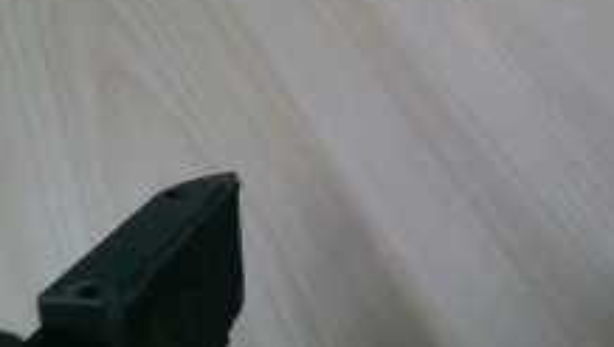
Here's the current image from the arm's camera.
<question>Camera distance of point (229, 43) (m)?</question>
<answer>Relative to the camera, point (229, 43) sits at a depth of 0.164 m.</answer>
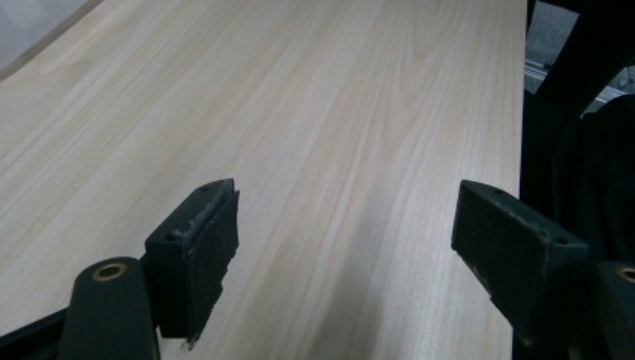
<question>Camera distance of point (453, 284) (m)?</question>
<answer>Relative to the camera, point (453, 284) sits at a depth of 0.138 m.</answer>
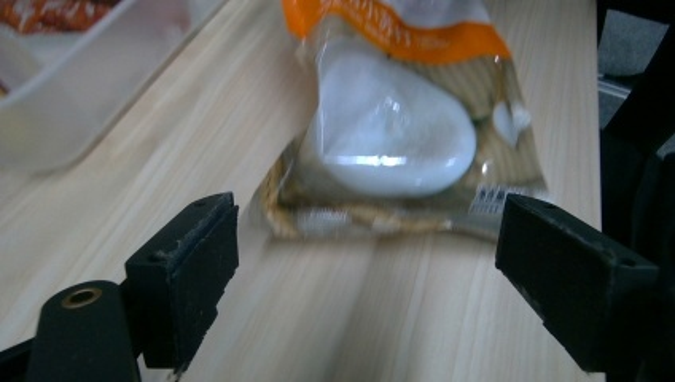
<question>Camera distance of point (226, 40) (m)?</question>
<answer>Relative to the camera, point (226, 40) sits at a depth of 0.230 m.</answer>
